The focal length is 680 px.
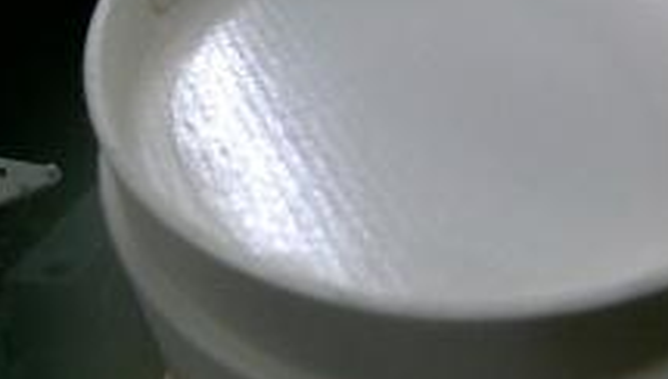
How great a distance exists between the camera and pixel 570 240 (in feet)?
0.197

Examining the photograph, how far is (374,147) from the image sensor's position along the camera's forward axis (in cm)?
6.8

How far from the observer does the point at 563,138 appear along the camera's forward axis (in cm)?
6.7

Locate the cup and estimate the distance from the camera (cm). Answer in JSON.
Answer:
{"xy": [464, 191], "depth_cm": 6.4}

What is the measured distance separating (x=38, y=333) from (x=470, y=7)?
0.059 m

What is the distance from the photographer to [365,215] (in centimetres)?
6.4

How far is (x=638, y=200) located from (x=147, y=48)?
0.182ft

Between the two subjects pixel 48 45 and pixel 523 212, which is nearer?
pixel 523 212

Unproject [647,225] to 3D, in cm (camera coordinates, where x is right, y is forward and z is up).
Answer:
(2.9, 6.0, -0.3)

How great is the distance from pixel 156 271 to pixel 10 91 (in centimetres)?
102.5

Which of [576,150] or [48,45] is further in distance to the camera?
[48,45]

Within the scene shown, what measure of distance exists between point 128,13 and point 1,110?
1011 millimetres

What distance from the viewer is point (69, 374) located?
0.070 m

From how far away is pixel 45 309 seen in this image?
0.068 meters

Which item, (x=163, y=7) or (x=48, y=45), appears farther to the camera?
(x=48, y=45)

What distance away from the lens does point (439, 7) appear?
7.9 cm

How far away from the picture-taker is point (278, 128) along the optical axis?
0.071 metres

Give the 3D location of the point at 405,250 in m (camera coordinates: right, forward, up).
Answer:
(0.007, 0.061, -0.005)
